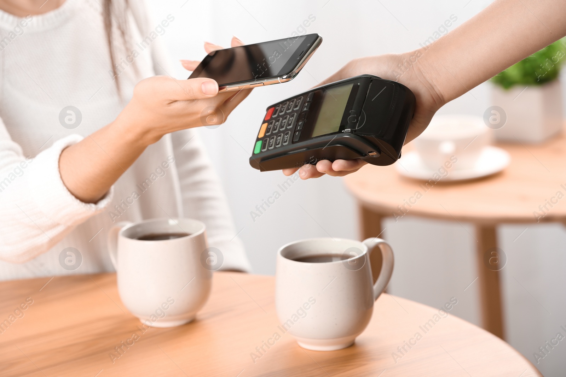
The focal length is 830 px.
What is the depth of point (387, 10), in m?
1.735
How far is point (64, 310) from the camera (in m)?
0.863
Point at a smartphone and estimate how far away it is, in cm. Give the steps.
Position in the image: (257, 62)
Edge pixels: (189, 78), (319, 44)
Size in the image = sqrt((319 - 189)^2 + (78 - 44)^2) = 134 px
Actual size ≈ 13.6 cm
Depth = focal length * actual size / size in the image = 830 * 13.6 / 134 = 84.2 cm
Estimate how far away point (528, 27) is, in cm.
80.4
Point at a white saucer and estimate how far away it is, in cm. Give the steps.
Position in the image: (479, 170)
Edge pixels: (397, 169), (510, 162)
Size in the image = sqrt((510 - 397)^2 + (169 - 162)^2) = 113 px
Actual size ≈ 18.1 cm
Depth = focal length * actual size / size in the image = 830 * 18.1 / 113 = 132.9 cm
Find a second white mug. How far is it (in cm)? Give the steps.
Position in the image: (161, 269)
Edge pixels: (142, 221), (185, 323)
Size in the image = sqrt((185 - 142)^2 + (323 - 221)^2) = 111 px
Actual size ≈ 10.7 cm
Depth = focal length * actual size / size in the image = 830 * 10.7 / 111 = 80.0 cm
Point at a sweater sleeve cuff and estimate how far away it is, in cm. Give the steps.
Position in the image: (56, 189)
Edge pixels: (41, 152), (79, 223)
Size in the image = sqrt((79 - 41)^2 + (223 - 152)^2) = 81 px
Actual size ≈ 8.2 cm
Depth = focal length * actual size / size in the image = 830 * 8.2 / 81 = 84.0 cm
